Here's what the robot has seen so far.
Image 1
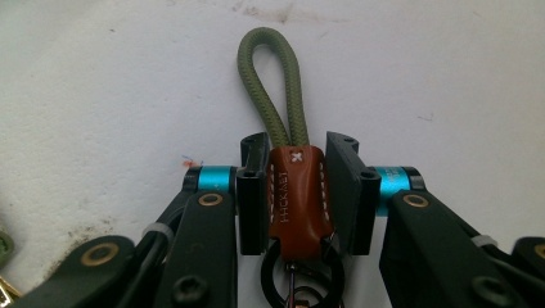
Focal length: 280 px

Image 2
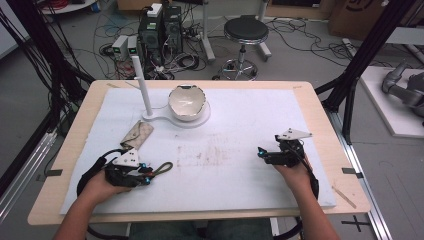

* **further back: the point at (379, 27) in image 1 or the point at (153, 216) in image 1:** The point at (379, 27) in image 1.
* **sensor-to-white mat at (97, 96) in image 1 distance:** 12.8 cm.
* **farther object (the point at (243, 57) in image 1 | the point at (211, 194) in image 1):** The point at (243, 57) in image 1.
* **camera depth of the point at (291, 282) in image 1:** 8.6 cm.
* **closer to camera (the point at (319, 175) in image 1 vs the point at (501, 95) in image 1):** The point at (319, 175) in image 1.
